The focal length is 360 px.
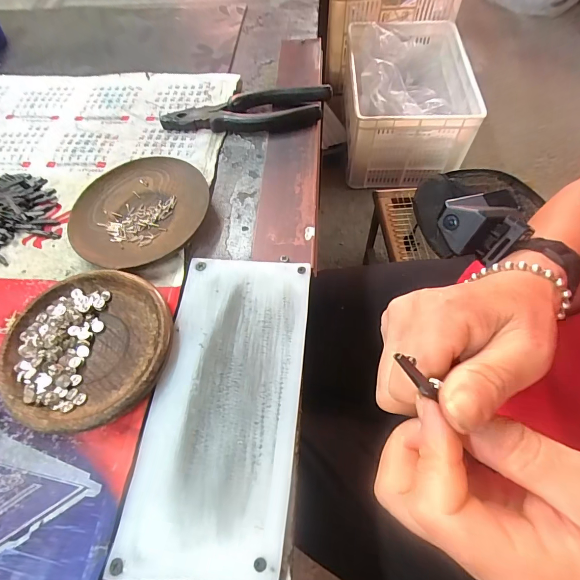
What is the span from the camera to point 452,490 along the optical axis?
129 millimetres

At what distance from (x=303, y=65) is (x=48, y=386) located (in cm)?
40.8

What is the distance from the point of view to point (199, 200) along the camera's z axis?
0.303 metres

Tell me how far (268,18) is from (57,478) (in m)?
0.552

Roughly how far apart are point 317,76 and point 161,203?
0.777 ft

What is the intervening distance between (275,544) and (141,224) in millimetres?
253

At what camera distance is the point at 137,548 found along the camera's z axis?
0.193m

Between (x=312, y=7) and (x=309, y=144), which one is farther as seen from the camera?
(x=312, y=7)

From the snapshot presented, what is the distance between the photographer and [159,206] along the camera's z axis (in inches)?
12.30

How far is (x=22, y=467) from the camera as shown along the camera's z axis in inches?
8.80

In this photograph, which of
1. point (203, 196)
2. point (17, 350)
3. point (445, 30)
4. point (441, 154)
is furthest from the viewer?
point (445, 30)

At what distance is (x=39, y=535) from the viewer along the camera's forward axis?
0.205m

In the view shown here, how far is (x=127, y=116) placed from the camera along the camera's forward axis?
391 millimetres

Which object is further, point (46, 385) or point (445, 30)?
point (445, 30)

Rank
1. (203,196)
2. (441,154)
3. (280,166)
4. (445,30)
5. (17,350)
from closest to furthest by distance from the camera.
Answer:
(17,350) → (203,196) → (280,166) → (441,154) → (445,30)

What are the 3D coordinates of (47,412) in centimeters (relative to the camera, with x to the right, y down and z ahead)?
(-15.2, 7.7, 22.6)

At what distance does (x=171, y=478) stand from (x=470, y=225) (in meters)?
0.247

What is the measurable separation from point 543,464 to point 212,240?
255 millimetres

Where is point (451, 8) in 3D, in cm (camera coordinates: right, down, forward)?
(54.0, -94.1, 119.9)

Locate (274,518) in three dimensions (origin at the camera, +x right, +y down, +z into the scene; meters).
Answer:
(-0.009, 0.125, 0.196)

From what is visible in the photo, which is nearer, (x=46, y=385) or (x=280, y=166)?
(x=46, y=385)

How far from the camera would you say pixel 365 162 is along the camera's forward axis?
1.093 meters

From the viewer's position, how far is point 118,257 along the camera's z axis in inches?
11.25
